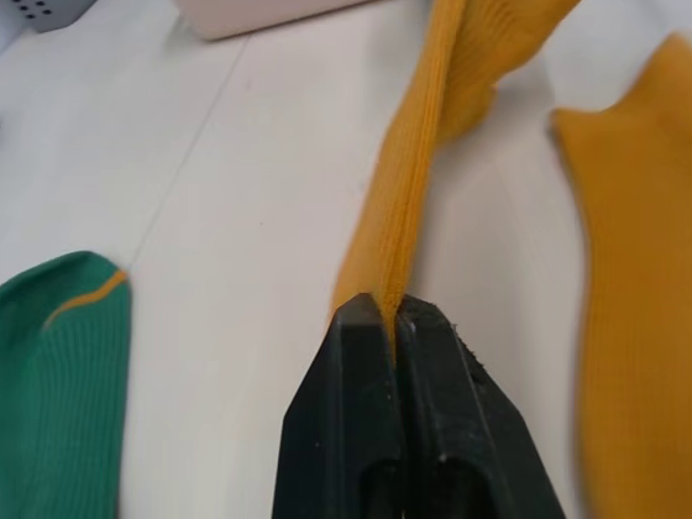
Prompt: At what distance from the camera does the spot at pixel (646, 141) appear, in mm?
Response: 182mm.

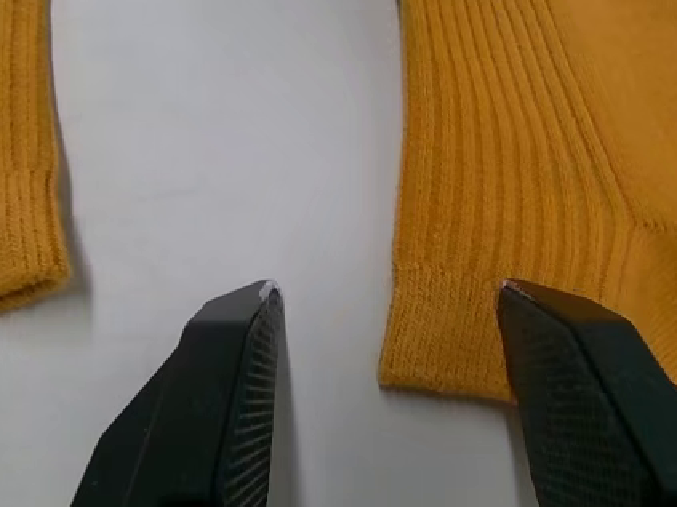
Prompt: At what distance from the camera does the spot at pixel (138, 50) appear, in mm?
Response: 121mm.

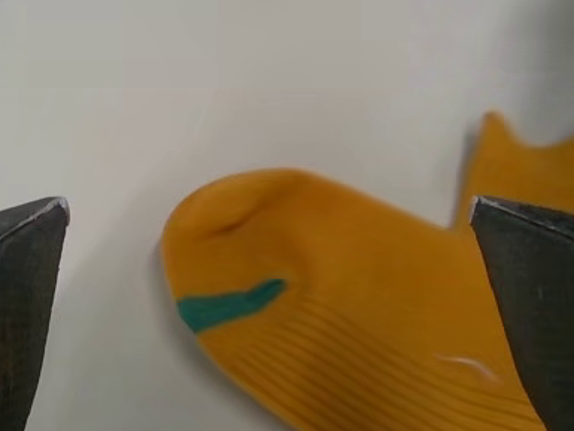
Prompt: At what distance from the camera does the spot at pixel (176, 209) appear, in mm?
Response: 181mm.

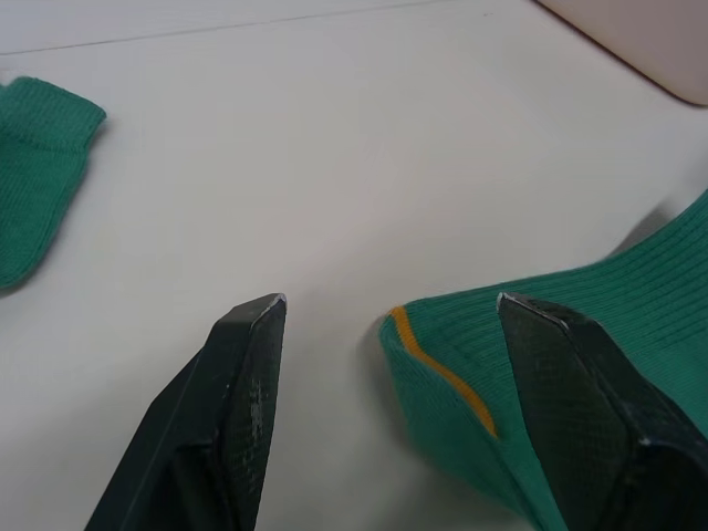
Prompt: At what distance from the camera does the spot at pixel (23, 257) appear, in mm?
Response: 126mm.

